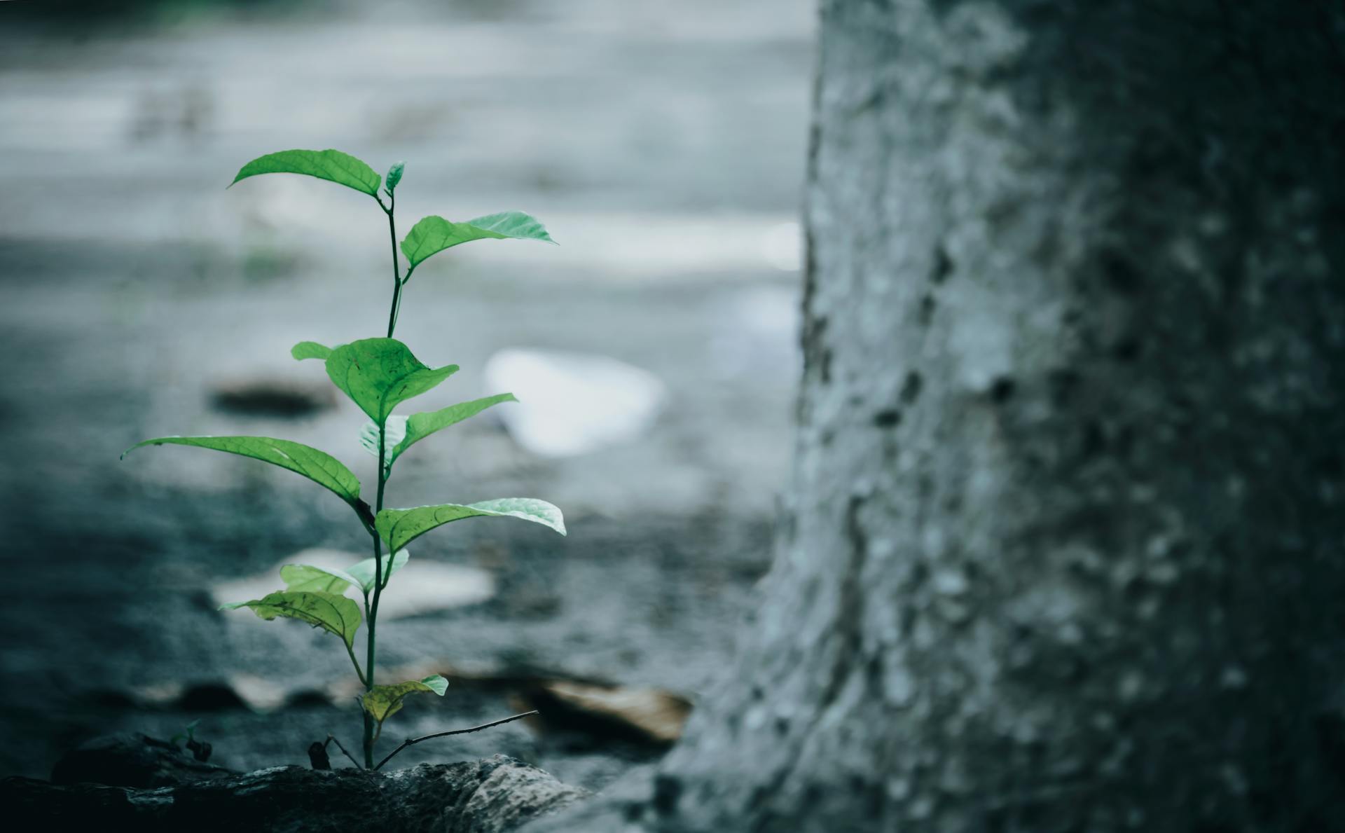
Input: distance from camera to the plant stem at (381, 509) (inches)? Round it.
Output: 21
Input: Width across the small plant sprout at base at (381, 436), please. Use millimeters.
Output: 140
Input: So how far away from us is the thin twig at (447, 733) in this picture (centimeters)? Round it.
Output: 54
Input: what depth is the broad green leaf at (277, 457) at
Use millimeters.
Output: 513
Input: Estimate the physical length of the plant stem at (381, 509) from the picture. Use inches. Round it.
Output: 8
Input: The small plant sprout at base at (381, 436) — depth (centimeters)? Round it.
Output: 52
